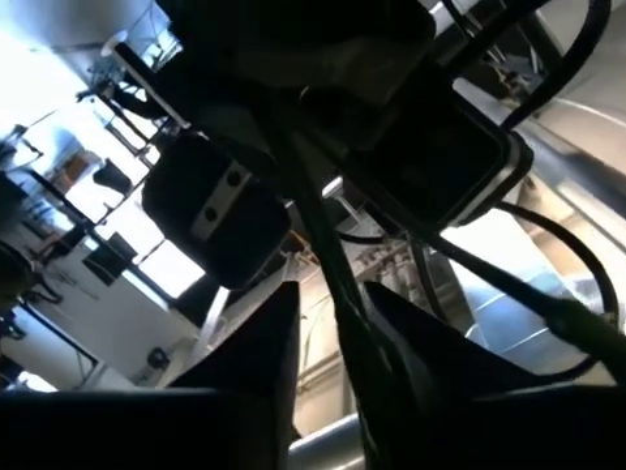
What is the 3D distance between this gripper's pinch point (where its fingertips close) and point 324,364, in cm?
356.0

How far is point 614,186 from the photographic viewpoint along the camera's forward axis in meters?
1.672

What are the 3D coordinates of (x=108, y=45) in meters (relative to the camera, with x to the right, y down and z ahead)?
(-1.644, -1.527, 3.315)

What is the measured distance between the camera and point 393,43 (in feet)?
0.392

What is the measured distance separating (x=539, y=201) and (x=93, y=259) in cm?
371.0

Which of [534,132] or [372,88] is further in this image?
[534,132]

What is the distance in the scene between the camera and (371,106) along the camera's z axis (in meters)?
0.152

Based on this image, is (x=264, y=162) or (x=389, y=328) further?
(x=264, y=162)

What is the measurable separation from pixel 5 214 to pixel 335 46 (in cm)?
360.5

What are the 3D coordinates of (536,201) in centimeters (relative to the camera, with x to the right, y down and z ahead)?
(163.0, -24.3, 313.0)

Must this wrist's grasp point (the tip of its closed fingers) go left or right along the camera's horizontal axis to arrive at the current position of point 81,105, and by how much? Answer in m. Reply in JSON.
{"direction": "left", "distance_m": 2.116}

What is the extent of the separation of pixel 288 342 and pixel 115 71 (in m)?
4.533

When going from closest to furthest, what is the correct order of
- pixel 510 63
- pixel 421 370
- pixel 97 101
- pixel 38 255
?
pixel 421 370 < pixel 510 63 < pixel 38 255 < pixel 97 101

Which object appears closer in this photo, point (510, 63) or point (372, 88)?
point (372, 88)

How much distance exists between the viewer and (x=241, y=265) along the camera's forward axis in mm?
173

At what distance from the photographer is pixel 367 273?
3739 millimetres

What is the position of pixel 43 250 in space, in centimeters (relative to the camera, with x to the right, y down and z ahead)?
(-222.9, 12.5, 340.8)

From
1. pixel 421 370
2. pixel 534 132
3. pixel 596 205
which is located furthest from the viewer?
pixel 534 132

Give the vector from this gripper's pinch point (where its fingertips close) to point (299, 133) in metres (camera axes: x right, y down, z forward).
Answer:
(-0.011, -0.050, 0.025)

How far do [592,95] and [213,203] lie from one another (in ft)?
14.113

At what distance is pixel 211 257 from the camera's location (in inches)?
6.92

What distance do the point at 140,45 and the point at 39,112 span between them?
3.289 feet

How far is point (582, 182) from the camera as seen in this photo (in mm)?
1797

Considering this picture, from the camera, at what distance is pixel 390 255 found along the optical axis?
3662mm

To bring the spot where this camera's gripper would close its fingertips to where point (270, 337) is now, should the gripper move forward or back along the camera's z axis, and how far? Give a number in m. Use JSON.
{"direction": "back", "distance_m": 0.036}

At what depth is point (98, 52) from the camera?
3.335m

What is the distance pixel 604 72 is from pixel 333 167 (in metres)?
4.544
